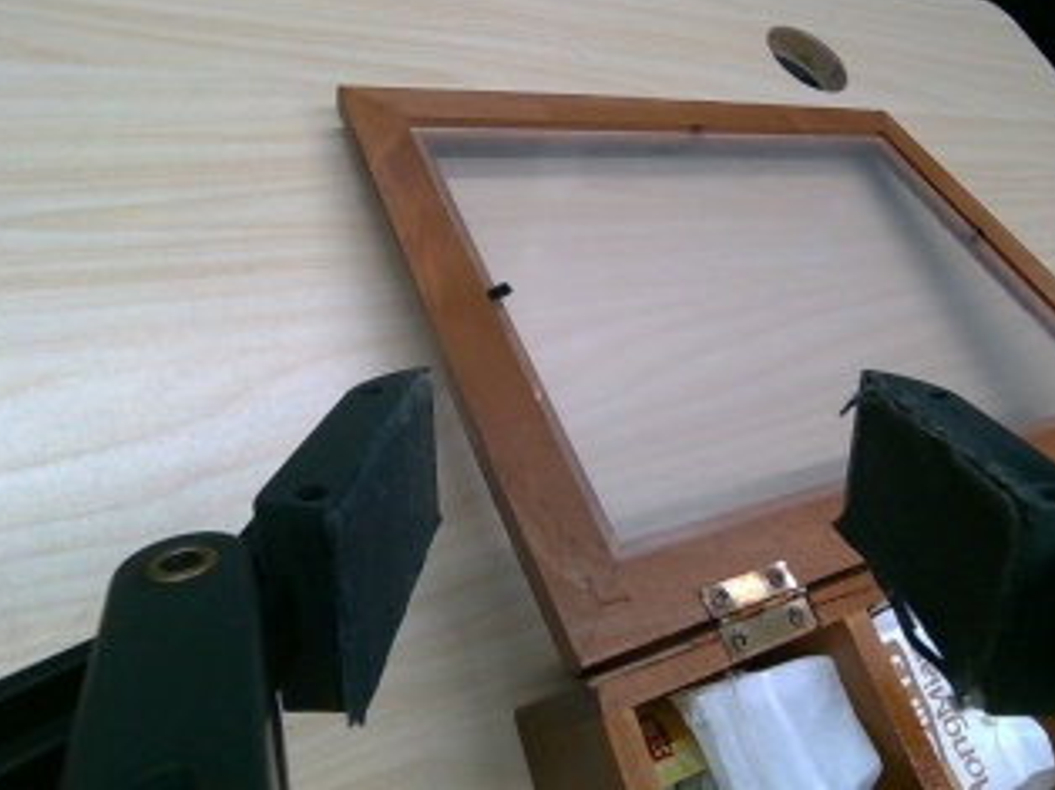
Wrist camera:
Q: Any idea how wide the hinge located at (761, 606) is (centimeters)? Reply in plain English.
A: The hinge located at (761, 606) measures 1.5 centimeters across.
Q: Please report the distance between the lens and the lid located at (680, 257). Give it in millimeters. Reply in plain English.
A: Relative to the camera, the lid located at (680, 257) sits at a depth of 273 millimeters.
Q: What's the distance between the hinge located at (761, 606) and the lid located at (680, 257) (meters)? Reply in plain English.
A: distance from the hinge located at (761, 606) to the lid located at (680, 257) is roughly 0.152 meters
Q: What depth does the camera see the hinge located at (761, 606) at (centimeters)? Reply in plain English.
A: The estimated depth of the hinge located at (761, 606) from the camera is 15.5 centimeters.
